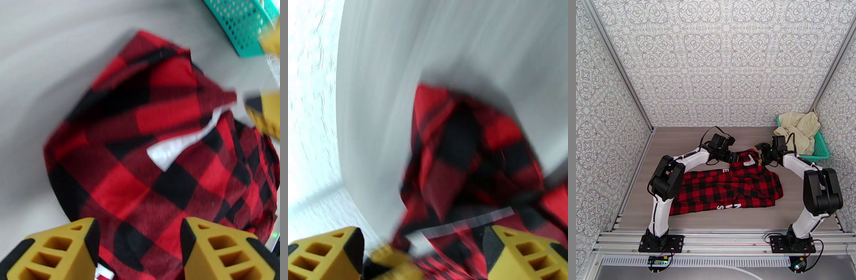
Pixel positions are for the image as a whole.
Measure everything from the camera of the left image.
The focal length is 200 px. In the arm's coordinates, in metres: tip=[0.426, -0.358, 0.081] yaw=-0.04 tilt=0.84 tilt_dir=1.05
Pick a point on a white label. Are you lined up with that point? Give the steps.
White label: at (171, 149)
Spot straight below the gripper: (103, 214)
Error right in the picture ~ 0.066 m
Error up in the picture ~ 0.057 m
Picture right, in the arm's axes = (cos(yaw), sin(yaw)) = (cos(-0.04), sin(-0.04)) = (0.999, -0.040)
Picture up, in the arm's axes = (-sin(yaw), cos(yaw)) = (0.040, 0.999)
Move = error right * picture right + error up * picture up = 0.066 * (0.999, -0.040) + 0.057 * (0.040, 0.999) = (0.068, 0.054) m
New position = tip + move = (0.426, -0.358) + (0.068, 0.054) = (0.494, -0.304) m
Distance to move = sqrt(0.068**2 + 0.054**2) = 0.087 m
Lined up (within 0.02 m)? 0.087 >= 0.02, so no
